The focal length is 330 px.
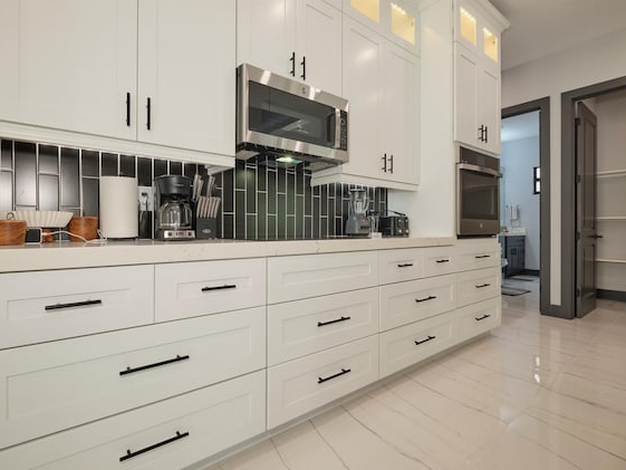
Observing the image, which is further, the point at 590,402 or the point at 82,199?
the point at 590,402

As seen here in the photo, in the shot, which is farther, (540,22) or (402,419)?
(540,22)

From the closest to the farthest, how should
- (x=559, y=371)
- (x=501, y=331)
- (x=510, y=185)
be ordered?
(x=559, y=371)
(x=501, y=331)
(x=510, y=185)

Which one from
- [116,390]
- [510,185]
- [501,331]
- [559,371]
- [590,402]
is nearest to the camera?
[116,390]

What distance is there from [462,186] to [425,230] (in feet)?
1.48

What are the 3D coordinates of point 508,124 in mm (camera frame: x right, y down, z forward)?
(3587, -2028, 5957)

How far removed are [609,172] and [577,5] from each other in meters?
2.26

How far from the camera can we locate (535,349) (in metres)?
2.67

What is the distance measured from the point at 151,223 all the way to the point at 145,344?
2.63 ft

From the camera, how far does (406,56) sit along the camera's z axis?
8.60 ft

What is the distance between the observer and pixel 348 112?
2157mm

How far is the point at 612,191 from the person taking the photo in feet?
14.7

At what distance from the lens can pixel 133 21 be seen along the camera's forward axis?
4.66 ft

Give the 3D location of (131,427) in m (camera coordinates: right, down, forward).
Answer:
(-0.62, 0.65, 1.11)

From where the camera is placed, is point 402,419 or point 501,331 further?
point 501,331

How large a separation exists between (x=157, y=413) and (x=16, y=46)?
56.0 inches

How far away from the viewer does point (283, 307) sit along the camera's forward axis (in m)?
1.49

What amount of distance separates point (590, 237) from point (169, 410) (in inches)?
192

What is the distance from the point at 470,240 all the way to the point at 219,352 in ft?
7.28

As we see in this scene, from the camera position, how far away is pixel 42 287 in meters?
0.96

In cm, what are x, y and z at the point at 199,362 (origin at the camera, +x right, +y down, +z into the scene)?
(-43, 49, 125)

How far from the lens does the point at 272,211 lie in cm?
221

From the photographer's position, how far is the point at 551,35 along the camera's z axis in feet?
11.2
